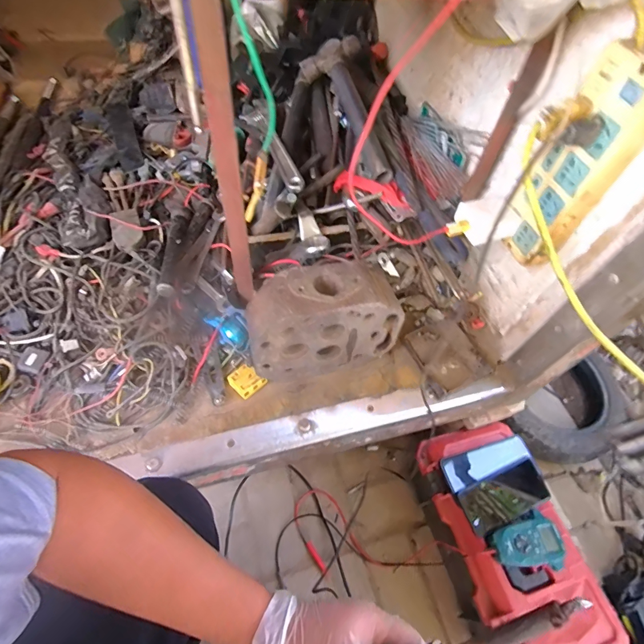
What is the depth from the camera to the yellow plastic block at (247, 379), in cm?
55.0
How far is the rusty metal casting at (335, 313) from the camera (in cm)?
53.1
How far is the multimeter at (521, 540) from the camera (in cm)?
58.2
